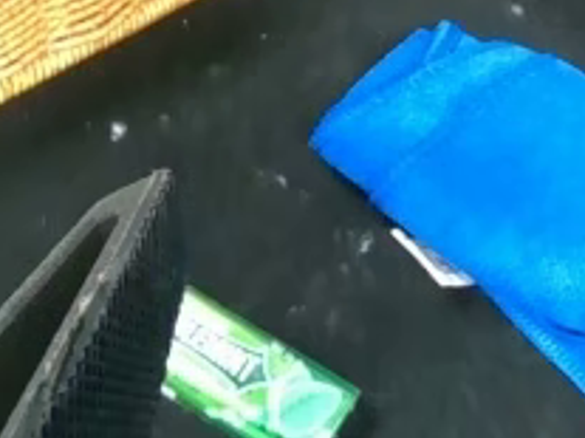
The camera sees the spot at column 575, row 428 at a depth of 11.4 in.
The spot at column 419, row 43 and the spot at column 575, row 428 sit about 5.6 in from each other.
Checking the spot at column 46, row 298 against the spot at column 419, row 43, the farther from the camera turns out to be the spot at column 419, row 43.
